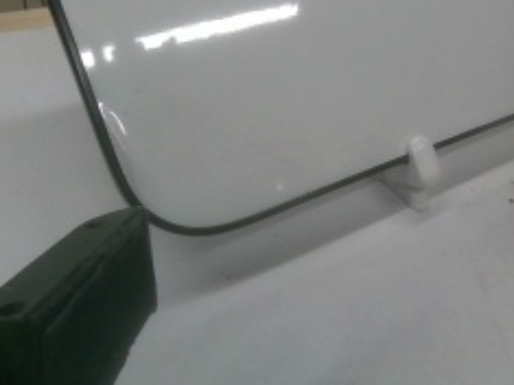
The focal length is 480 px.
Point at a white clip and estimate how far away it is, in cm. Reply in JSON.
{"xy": [410, 180], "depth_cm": 22.1}
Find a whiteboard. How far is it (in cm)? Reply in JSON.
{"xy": [274, 51], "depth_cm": 18.8}
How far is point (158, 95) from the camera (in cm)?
16.8
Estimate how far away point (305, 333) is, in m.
0.18
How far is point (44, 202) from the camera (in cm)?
21.7
